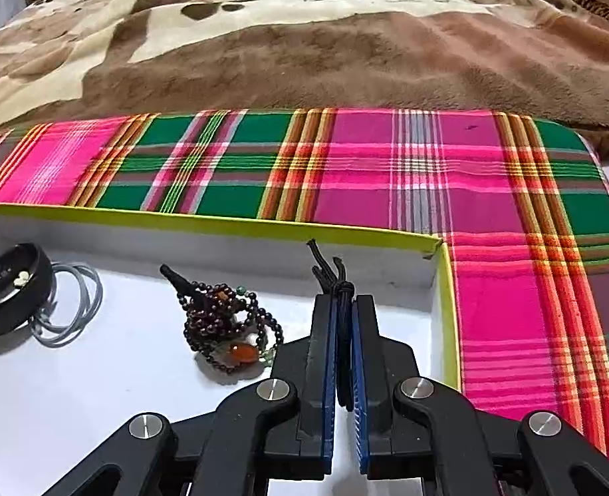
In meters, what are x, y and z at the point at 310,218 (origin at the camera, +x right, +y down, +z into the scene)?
(0.003, -0.015, 0.214)

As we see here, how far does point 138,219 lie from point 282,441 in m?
0.143

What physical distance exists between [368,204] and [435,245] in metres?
0.067

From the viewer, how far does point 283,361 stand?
0.096 meters

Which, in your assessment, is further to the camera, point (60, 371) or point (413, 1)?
point (413, 1)

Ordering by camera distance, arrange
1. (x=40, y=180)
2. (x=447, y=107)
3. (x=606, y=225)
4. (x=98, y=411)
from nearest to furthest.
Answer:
1. (x=98, y=411)
2. (x=606, y=225)
3. (x=40, y=180)
4. (x=447, y=107)

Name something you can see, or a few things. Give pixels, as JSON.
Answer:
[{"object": "dark bead bracelet", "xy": [227, 324]}, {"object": "black bangle", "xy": [10, 291]}, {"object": "thin black cord bracelet", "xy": [333, 281]}]

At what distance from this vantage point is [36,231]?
20.8cm

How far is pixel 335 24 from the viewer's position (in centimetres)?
51.9

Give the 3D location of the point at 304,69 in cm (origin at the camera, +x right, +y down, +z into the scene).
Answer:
(-0.3, -21.2, 45.7)

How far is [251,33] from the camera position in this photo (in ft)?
1.700

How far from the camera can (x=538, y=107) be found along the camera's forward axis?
0.359 meters

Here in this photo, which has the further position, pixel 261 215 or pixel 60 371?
pixel 261 215

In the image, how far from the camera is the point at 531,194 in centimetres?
20.6

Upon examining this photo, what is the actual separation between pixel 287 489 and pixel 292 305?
79 millimetres

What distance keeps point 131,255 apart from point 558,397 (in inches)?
8.19

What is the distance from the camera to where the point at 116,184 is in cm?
25.3

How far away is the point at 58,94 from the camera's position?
50.3 cm
